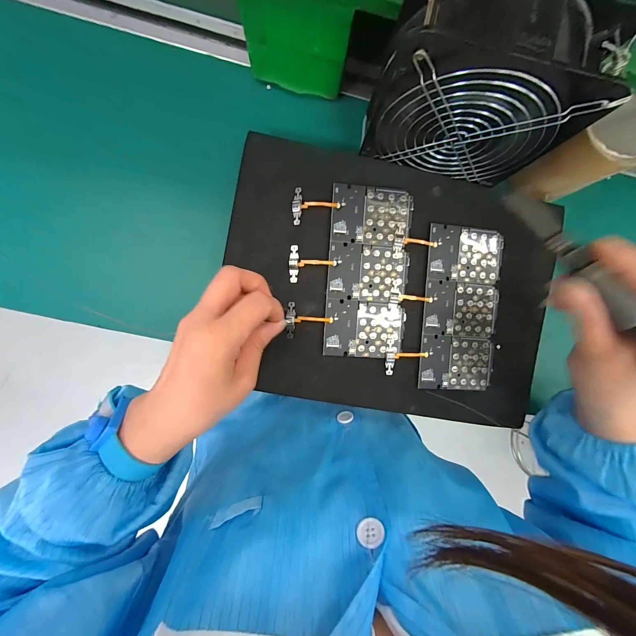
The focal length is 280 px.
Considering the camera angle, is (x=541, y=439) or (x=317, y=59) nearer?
(x=317, y=59)

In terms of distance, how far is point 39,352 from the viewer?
59.31 inches

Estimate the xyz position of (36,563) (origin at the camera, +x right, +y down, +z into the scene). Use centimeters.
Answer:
(-19.2, 16.8, 19.2)

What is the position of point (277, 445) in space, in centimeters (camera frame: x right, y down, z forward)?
(-4.4, 13.8, 30.4)

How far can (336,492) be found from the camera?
0.233 metres

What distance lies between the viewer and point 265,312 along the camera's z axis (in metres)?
0.201

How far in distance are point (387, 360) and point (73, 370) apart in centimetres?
217.7

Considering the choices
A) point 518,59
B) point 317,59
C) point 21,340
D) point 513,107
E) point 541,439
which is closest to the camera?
point 518,59

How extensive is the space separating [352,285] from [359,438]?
0.546ft

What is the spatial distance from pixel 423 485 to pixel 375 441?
2.56 inches

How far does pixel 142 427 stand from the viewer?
0.196m

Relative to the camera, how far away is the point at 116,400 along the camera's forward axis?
21.4 centimetres

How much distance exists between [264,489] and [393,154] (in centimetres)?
32.8

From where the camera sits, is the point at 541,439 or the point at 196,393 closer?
the point at 196,393

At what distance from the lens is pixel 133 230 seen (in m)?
0.529

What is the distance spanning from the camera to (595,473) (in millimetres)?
234

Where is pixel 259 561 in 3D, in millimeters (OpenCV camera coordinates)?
(-37, 154, 178)

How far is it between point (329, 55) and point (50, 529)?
40.9 centimetres

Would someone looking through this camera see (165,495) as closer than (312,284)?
Yes

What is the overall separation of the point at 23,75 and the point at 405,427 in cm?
63.1

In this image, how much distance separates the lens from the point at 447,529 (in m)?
0.212

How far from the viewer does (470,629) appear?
0.539ft

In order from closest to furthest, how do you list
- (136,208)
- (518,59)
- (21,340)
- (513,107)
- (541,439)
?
(518,59) < (513,107) < (541,439) < (136,208) < (21,340)
